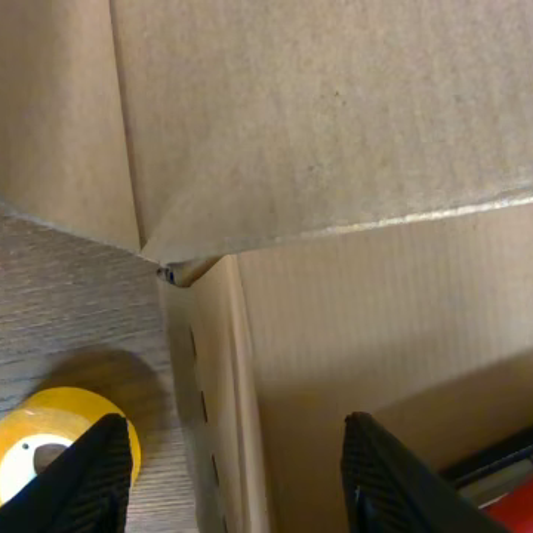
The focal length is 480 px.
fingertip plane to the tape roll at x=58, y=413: 5.1 centimeters
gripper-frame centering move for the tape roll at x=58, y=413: Left by 6.0 centimeters, down by 4.2 centimeters
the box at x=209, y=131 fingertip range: 5.9 centimeters
